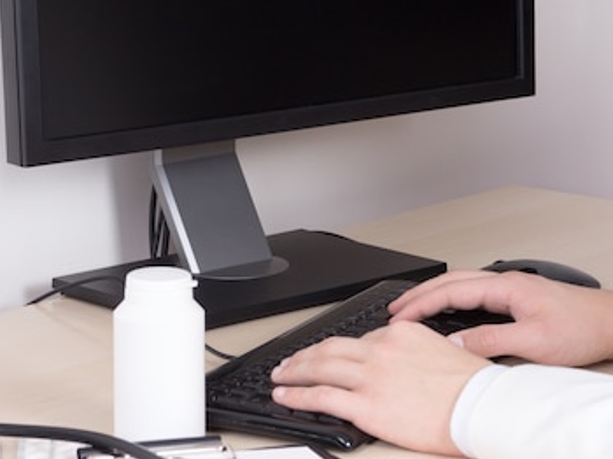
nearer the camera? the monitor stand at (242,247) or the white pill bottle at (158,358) the white pill bottle
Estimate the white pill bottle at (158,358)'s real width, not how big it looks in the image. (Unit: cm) about 6.2cm
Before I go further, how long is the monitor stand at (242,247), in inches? about 13.2in
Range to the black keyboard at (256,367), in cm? about 187.7cm
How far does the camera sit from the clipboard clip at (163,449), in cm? about 171.4cm
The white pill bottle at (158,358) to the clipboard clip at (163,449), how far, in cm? about 6.3cm
